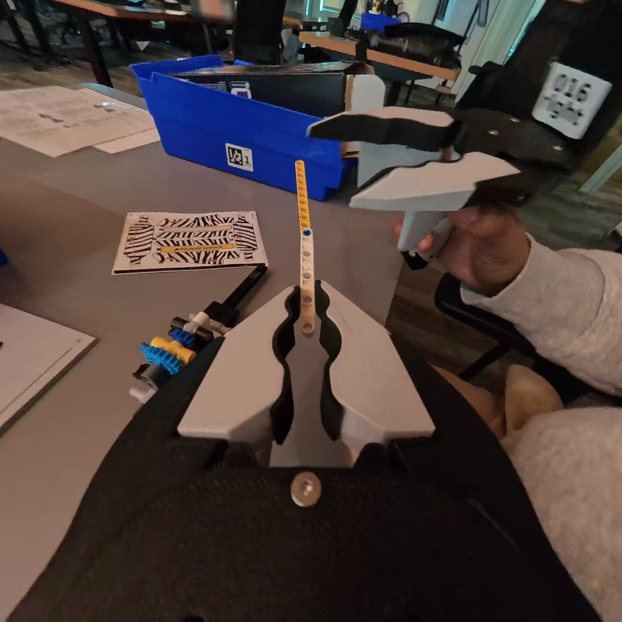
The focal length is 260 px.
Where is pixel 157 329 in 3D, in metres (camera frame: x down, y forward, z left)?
(0.015, 0.212, 0.125)

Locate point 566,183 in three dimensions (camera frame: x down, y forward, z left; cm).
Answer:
(-143.4, 293.5, -287.7)

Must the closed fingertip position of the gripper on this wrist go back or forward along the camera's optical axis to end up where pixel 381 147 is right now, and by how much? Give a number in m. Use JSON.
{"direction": "forward", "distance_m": 0.039}

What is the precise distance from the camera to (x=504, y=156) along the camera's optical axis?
6.51 inches

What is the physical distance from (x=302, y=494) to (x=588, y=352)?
0.980ft

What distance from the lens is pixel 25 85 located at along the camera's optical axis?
2.314m

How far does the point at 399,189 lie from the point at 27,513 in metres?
0.254

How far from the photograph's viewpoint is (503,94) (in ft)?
5.280

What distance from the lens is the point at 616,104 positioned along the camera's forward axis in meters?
0.151

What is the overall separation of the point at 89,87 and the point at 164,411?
0.826 metres

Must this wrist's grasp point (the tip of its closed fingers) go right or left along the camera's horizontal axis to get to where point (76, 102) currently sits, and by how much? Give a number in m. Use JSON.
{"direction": "left", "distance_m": 0.438}

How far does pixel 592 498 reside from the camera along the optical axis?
12.9 cm

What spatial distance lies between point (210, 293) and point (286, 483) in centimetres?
22.0

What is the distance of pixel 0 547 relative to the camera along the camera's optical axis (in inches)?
4.91

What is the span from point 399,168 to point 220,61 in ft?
1.761

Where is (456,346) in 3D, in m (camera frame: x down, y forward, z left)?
(0.161, 1.183, -0.662)

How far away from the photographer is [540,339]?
24.8 cm

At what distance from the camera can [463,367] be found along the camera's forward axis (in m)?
1.110

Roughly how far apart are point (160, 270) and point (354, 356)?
0.239 metres

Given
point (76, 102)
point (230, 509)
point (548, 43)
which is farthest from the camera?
point (548, 43)

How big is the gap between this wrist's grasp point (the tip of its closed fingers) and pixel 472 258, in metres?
0.163

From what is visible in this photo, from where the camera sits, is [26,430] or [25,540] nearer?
[25,540]

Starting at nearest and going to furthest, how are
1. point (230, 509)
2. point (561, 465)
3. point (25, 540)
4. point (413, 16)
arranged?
point (230, 509) → point (25, 540) → point (561, 465) → point (413, 16)

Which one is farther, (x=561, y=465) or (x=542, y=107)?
(x=542, y=107)

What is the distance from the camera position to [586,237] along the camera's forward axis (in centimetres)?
212.3

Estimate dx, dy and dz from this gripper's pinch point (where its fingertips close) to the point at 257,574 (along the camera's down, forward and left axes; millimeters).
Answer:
(55, -112, 8)

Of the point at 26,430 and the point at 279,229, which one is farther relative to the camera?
the point at 279,229
